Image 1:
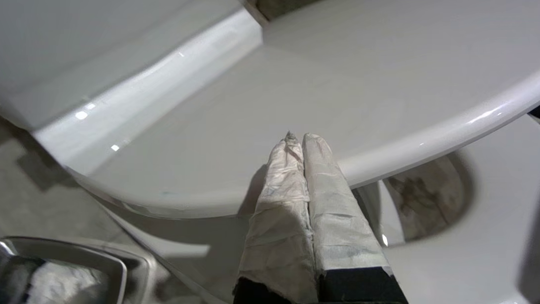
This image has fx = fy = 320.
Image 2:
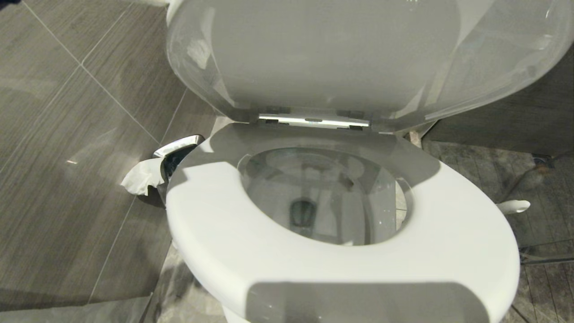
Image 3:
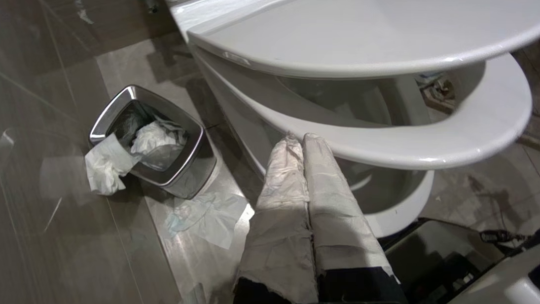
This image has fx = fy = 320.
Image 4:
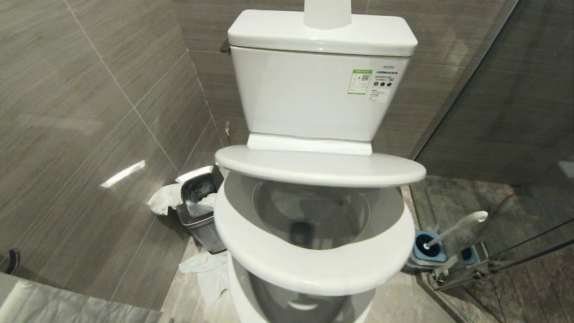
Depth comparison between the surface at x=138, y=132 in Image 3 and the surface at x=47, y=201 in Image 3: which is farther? Seen from the camera, of the surface at x=138, y=132 in Image 3 and the surface at x=47, y=201 in Image 3 the further one is the surface at x=138, y=132 in Image 3.
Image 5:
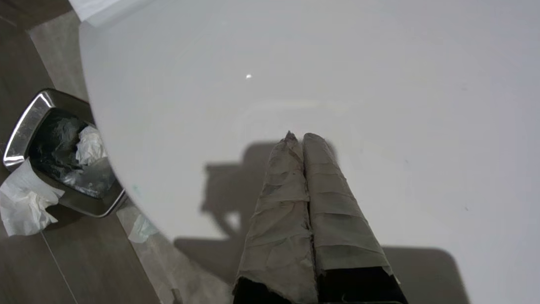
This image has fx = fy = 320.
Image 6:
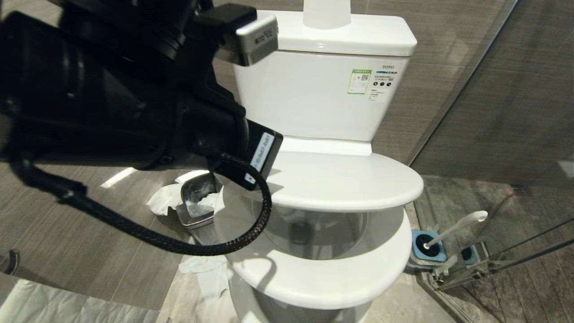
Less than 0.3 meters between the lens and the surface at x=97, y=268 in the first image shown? no
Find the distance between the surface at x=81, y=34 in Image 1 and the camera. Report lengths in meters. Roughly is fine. The depth at the surface at x=81, y=34 in Image 1 is 0.37 meters.
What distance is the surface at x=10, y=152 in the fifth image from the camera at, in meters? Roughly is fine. Measured from the camera, the surface at x=10, y=152 in the fifth image is 0.56 meters away.
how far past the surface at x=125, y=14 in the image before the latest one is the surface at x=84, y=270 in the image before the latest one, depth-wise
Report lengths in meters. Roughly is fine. The depth offset of the surface at x=84, y=270 in the image before the latest one relative to the surface at x=125, y=14 in the image before the latest one is 0.22 meters.
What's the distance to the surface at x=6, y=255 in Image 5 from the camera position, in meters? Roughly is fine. From the lens, the surface at x=6, y=255 in Image 5 is about 0.49 meters away.
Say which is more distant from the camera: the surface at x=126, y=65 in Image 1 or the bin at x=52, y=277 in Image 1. Of the pair the surface at x=126, y=65 in Image 1 and the bin at x=52, y=277 in Image 1, the one farther out is the bin at x=52, y=277 in Image 1.
